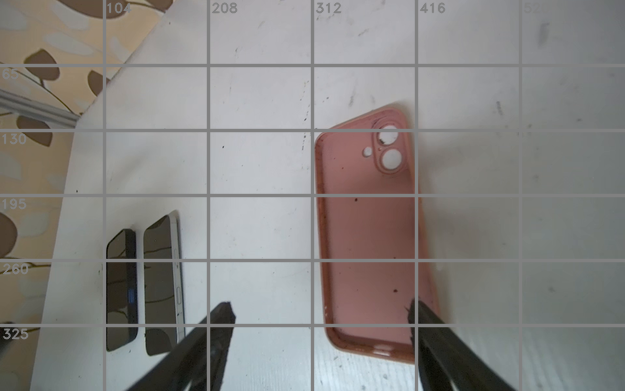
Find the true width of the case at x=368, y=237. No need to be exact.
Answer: Approx. 75 millimeters
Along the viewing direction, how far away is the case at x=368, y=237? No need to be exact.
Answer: Approx. 156 millimeters
